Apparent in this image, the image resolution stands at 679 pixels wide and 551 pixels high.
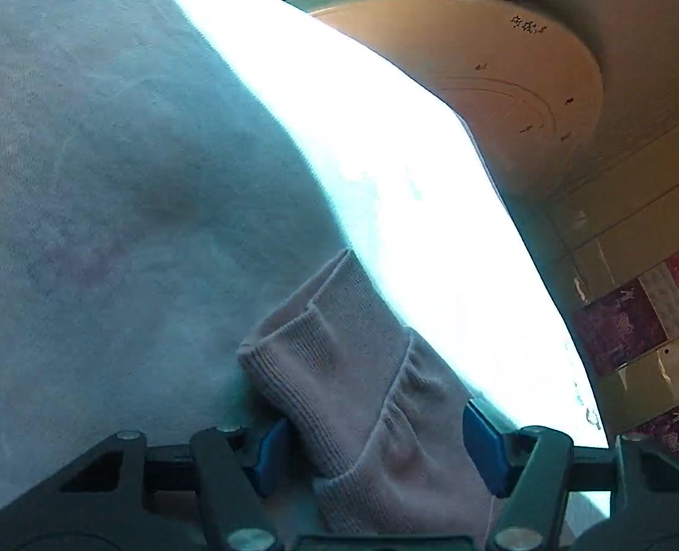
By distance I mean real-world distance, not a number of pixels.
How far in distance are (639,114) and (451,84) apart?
1284 mm

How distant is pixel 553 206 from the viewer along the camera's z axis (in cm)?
220.3

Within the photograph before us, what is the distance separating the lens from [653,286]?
1929 millimetres

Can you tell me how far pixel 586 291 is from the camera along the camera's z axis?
2.129m

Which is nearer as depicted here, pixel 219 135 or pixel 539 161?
pixel 219 135

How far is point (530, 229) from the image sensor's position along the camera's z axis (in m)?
2.281

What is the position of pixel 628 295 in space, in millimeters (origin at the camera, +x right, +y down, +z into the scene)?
(1480, 89, 2007)

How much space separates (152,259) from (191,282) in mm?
14

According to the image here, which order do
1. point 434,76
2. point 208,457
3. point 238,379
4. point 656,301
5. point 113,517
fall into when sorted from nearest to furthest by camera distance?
point 113,517, point 208,457, point 238,379, point 434,76, point 656,301

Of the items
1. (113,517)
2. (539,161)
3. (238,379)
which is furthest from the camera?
(539,161)

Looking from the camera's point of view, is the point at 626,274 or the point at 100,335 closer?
the point at 100,335

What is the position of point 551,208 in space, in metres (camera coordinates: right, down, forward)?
(1.111, -0.369, 2.212)

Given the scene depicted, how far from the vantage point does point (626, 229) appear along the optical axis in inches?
78.67

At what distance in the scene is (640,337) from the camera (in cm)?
197.1

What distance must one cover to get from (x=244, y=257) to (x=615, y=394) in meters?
2.487

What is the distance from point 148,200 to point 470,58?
2.773 feet

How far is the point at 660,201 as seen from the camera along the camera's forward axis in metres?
1.879

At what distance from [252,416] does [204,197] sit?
71 millimetres

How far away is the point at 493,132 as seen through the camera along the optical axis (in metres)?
1.132

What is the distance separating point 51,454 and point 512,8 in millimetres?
885

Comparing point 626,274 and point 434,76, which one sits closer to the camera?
point 434,76

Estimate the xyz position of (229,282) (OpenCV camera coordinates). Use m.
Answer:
(-0.034, 0.002, 0.138)

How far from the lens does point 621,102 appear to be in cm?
139.8
